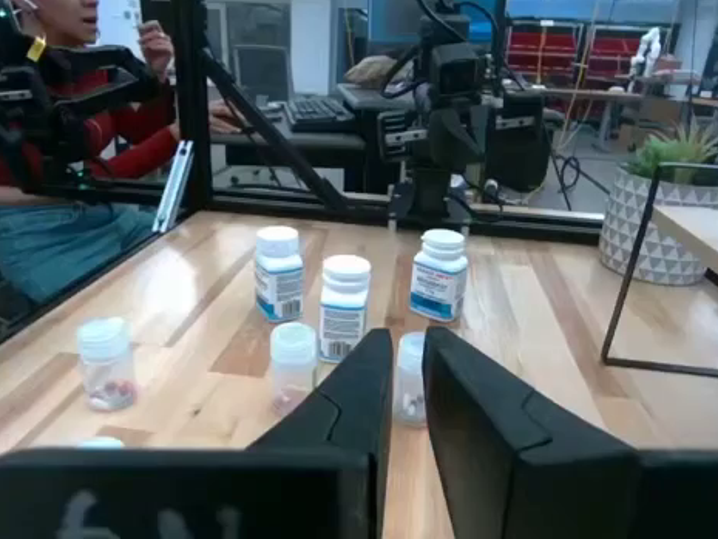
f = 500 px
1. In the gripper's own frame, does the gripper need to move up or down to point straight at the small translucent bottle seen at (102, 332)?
down
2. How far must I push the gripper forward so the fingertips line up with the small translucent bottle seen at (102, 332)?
around 21.1 cm
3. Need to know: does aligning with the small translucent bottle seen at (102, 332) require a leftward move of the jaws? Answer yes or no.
yes
